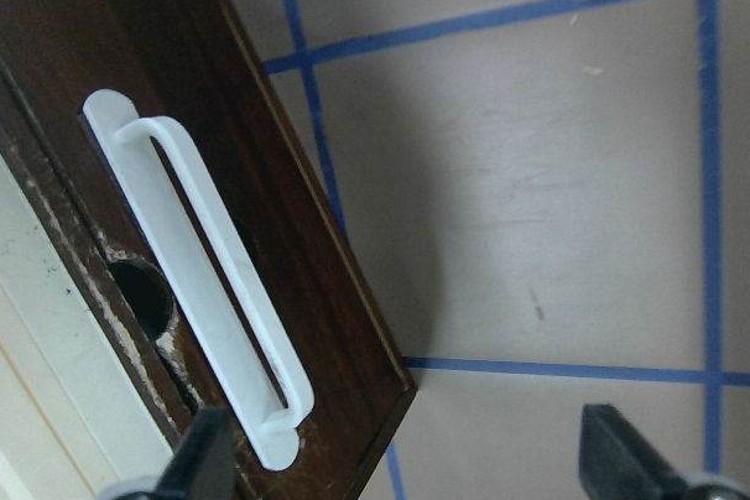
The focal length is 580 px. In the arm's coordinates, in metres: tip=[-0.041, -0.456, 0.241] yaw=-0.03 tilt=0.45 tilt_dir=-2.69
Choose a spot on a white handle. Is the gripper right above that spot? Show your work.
White handle: pixel (124, 134)
Spot straight below the gripper: (542, 191)
Error right in the picture ~ -0.165 m
Error up in the picture ~ 0.055 m
Picture right, in the arm's axes = (cos(yaw), sin(yaw)) = (cos(-0.03), sin(-0.03)) = (1.000, -0.030)
Picture up, in the arm's axes = (-sin(yaw), cos(yaw)) = (0.030, 1.000)
Move = error right * picture right + error up * picture up = -0.165 * (1.000, -0.030) + 0.055 * (0.030, 1.000) = (-0.163, 0.060) m
Goal = tip + move = (-0.041, -0.456) + (-0.163, 0.060) = (-0.204, -0.396) m
Length of the move = sqrt((-0.163)**2 + 0.060**2) = 0.174 m
Lined up (within 0.02 m)? 0.174 >= 0.02, so no
